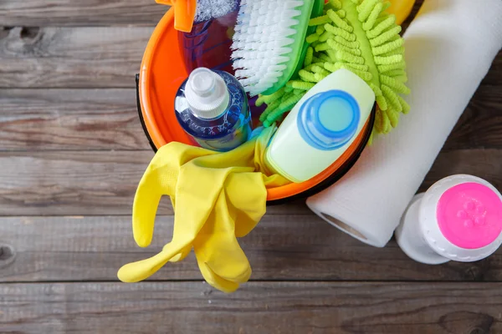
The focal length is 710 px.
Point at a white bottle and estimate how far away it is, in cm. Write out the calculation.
Pixel: (320, 126)
Endpoints: (279, 173), (362, 80)
Span in pixels = sqrt((362 - 279)**2 + (173 - 80)**2) = 125 px
Physical span ~ 12.3 cm
Distance = focal length * physical span / span in pixels = 710 * 12.3 / 125 = 69.9 cm
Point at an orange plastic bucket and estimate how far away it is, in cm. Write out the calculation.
Pixel: (168, 129)
Endpoints: (140, 72), (335, 180)
Span in pixels = sqrt((335 - 140)**2 + (180 - 72)**2) = 223 px
Physical span ~ 25.5 cm
Distance = focal length * physical span / span in pixels = 710 * 25.5 / 223 = 81.2 cm
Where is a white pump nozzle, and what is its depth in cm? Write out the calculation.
Pixel: (207, 93)
Endpoints: (197, 68), (215, 117)
Span in pixels = sqrt((215 - 197)**2 + (117 - 68)**2) = 52 px
Physical span ~ 5.1 cm
Distance = focal length * physical span / span in pixels = 710 * 5.1 / 52 = 69.6 cm
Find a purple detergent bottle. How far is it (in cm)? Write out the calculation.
Pixel: (213, 109)
Endpoints: (191, 73), (237, 146)
Span in pixels = sqrt((237 - 191)**2 + (146 - 73)**2) = 86 px
Physical span ~ 9.0 cm
Distance = focal length * physical span / span in pixels = 710 * 9.0 / 86 = 74.3 cm
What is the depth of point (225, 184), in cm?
75.0
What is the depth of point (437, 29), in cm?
85.6
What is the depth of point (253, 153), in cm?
82.0
